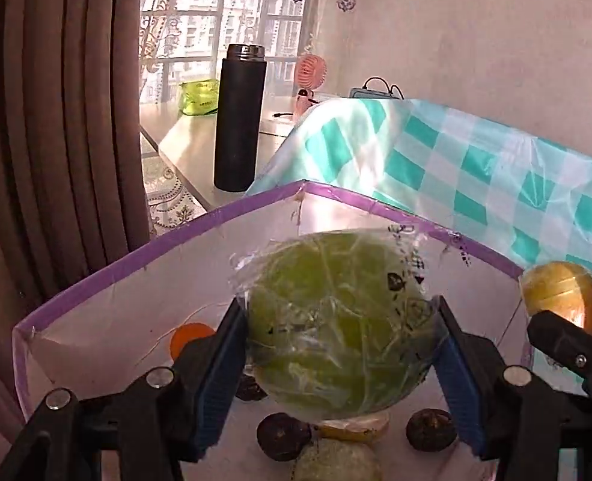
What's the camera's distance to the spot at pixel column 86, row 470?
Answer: 56 millimeters
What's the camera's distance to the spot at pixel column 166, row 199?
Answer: 1214 millimeters
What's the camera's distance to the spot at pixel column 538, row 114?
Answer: 863 millimeters
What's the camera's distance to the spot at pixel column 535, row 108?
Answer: 864 millimeters
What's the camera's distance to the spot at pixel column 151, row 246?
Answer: 262 millimeters
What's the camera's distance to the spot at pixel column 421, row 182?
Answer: 501 millimeters
